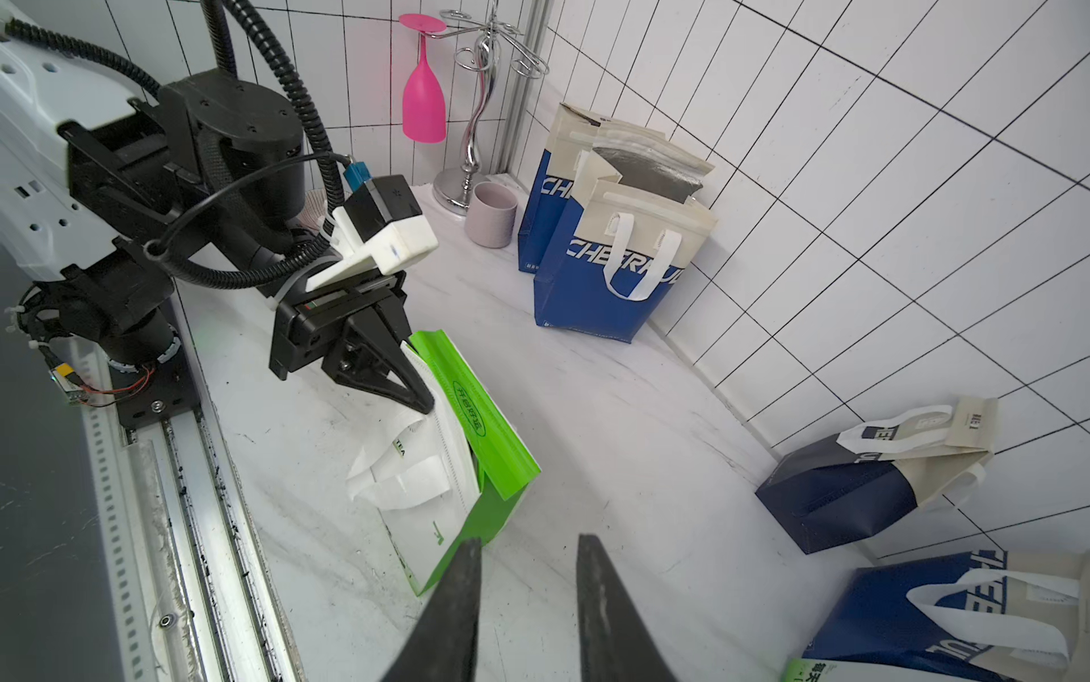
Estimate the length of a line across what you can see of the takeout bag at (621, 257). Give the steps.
Actual size ≈ 24.1 cm
Opposite edges: (591, 334), (648, 191)
Size in the image = √((648 - 591)² + (334 - 191)²) = 154 px
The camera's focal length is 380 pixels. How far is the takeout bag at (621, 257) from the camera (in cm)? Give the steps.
Distance from the camera = focal length · actual size / size in the image = 380 · 24.1 / 154 = 59.5 cm
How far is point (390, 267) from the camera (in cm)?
22.9
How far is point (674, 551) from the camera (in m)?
0.514
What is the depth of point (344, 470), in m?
0.463
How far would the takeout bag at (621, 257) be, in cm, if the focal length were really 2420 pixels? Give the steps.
Distance from the camera = focal length · actual size / size in the image = 2420 · 24.1 / 154 = 378.7 cm
